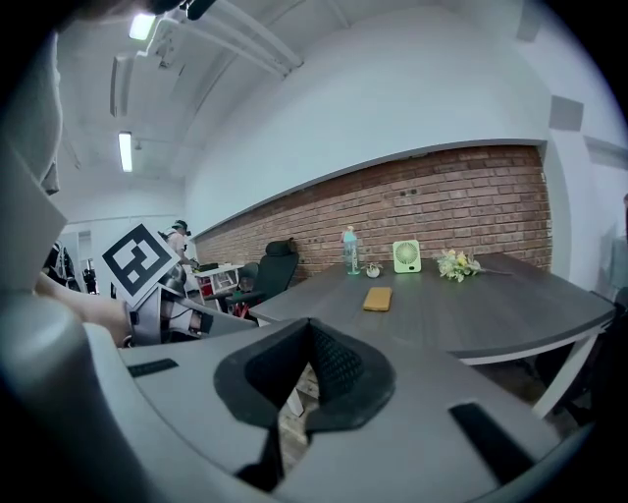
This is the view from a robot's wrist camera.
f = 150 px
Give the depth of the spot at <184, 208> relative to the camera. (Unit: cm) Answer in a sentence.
From the lens, the spot at <184, 208> is about 319.3 cm away.
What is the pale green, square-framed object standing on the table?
A small fan
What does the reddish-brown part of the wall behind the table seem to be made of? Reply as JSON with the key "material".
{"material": "brick"}
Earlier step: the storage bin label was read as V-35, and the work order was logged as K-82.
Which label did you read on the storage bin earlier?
V-35
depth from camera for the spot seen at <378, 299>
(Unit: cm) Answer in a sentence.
The spot seen at <378, 299> has a depth from the camera of 44.6 cm.
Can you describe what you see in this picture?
A wide-angle view from a gripper shows a dark grey table with a small fan, flowers, a bottle and a flat yellow item on it, in front of a brick wall in a white room with office chairs and a person in the background.
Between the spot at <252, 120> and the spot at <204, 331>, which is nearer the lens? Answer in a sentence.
Between the spot at <204, 331> and the spot at <252, 120>, the one closer to the camera is the spot at <204, 331>.
